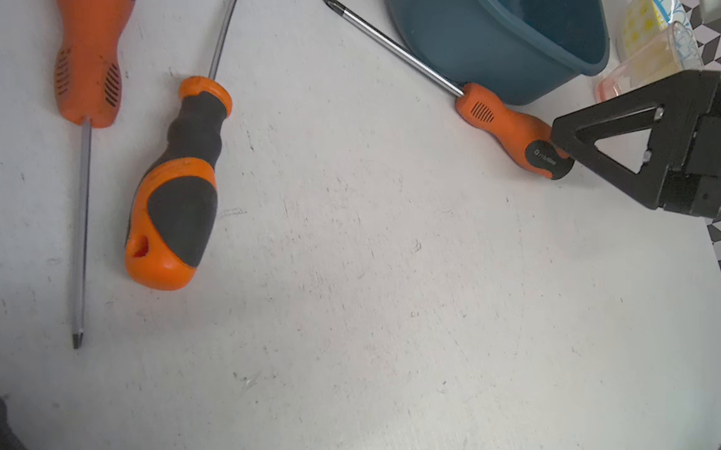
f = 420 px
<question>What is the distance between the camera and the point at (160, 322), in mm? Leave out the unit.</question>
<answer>157</answer>
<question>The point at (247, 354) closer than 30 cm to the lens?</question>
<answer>yes</answer>
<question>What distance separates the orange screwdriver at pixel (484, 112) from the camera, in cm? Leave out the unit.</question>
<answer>28.5</answer>
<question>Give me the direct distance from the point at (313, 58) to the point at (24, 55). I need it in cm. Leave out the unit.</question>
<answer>12.1</answer>
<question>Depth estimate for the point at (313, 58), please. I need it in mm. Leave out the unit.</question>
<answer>234</answer>
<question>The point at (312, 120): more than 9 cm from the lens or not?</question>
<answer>yes</answer>
